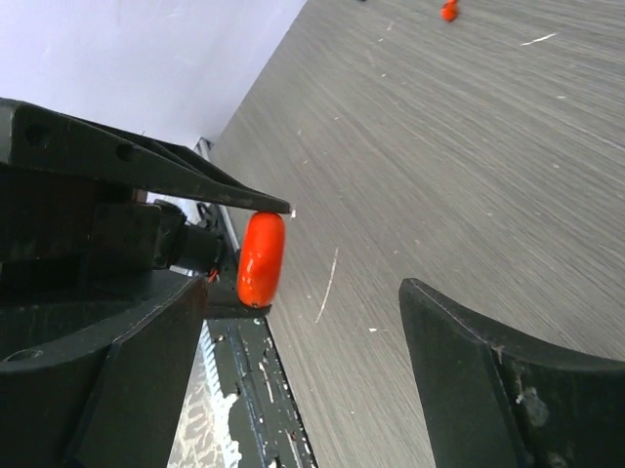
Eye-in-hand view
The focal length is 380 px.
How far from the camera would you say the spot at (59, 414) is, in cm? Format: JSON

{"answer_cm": 6.2}

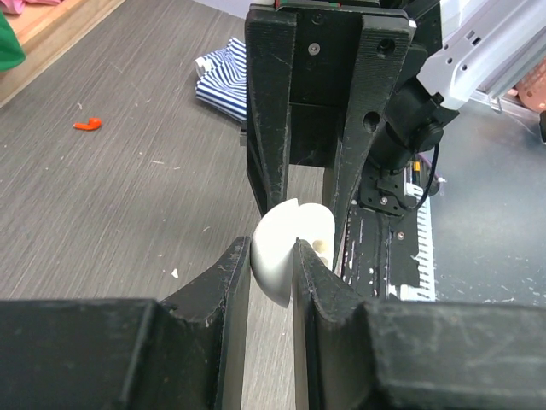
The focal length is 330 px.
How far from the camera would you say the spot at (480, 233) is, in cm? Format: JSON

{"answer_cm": 50.5}

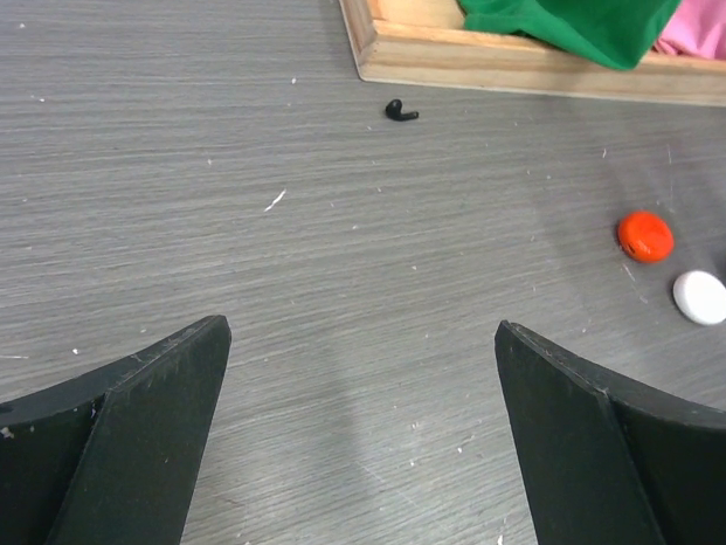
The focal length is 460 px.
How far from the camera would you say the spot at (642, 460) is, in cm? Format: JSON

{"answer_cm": 7.1}

